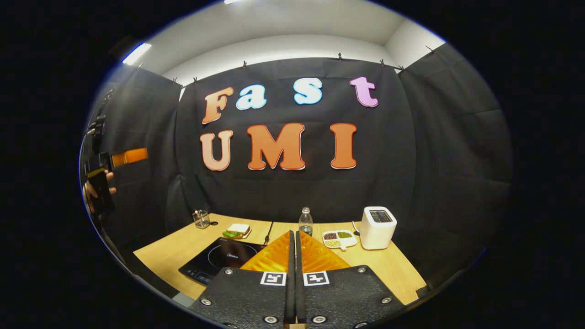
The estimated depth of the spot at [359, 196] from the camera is 79 cm.
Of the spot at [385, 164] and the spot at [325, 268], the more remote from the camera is the spot at [385, 164].
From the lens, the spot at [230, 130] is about 84 cm away.
